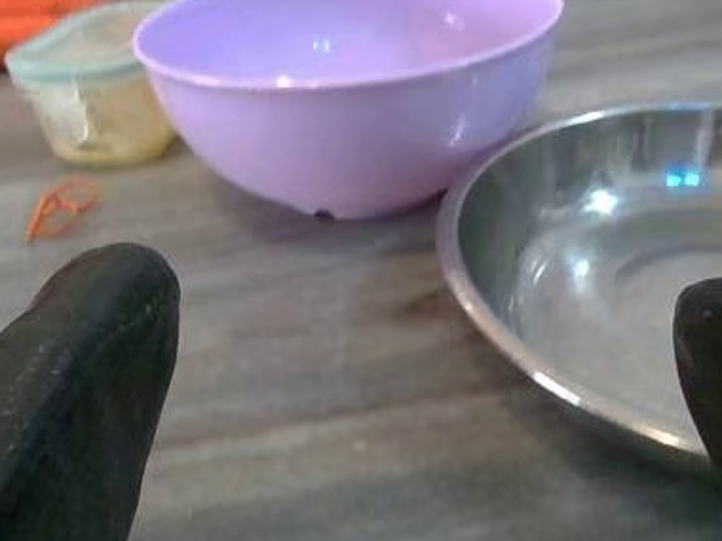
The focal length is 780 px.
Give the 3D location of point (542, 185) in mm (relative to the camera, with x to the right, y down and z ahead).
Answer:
(54, -25, 229)

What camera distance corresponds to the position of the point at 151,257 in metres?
0.095

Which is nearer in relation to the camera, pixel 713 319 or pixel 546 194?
pixel 713 319

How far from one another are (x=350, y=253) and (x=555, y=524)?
0.368 feet

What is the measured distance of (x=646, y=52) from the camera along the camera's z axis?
37.1cm

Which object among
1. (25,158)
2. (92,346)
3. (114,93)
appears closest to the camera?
(92,346)

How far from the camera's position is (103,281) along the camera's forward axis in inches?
3.40

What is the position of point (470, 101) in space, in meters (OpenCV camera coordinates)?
(0.030, -0.046, 0.208)

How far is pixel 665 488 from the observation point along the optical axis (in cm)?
16.1

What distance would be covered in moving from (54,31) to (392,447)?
246 mm

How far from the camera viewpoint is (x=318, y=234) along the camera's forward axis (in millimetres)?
257

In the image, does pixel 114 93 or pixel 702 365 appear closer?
pixel 702 365

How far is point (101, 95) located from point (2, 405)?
25.0 centimetres

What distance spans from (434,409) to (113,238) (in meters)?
0.140

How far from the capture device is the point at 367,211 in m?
0.243

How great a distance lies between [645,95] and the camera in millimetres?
330

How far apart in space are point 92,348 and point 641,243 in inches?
7.30

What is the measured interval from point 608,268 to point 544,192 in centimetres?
2.9

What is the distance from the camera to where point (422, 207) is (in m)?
0.256

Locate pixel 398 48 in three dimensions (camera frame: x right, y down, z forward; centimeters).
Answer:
(1.4, -8.7, 30.1)

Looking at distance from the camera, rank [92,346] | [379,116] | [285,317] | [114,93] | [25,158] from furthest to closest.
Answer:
[25,158], [114,93], [285,317], [379,116], [92,346]

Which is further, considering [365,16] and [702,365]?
[365,16]

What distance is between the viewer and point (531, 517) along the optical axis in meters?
0.161
